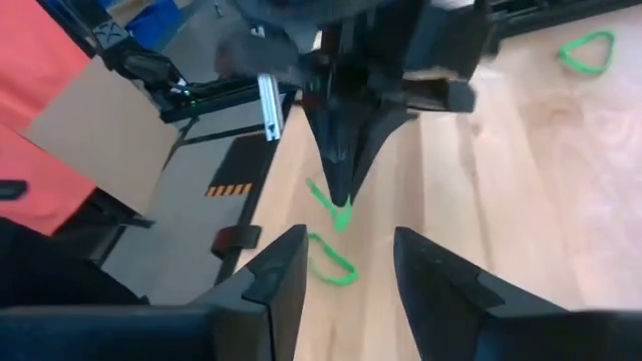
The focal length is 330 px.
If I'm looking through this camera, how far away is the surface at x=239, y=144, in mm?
2079 mm
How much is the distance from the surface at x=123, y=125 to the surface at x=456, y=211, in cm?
229.7 cm
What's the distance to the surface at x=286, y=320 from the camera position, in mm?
72 mm
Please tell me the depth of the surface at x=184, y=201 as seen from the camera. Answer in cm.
192.1 cm
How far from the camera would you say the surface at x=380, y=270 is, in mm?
268 mm
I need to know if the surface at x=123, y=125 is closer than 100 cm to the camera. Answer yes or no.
no
